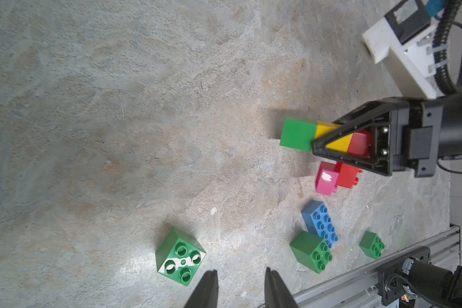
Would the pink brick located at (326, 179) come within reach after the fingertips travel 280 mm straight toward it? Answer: Yes
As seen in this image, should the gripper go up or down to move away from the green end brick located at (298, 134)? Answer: Down
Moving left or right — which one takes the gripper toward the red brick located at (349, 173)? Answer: Right
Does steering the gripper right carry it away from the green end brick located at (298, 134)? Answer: No
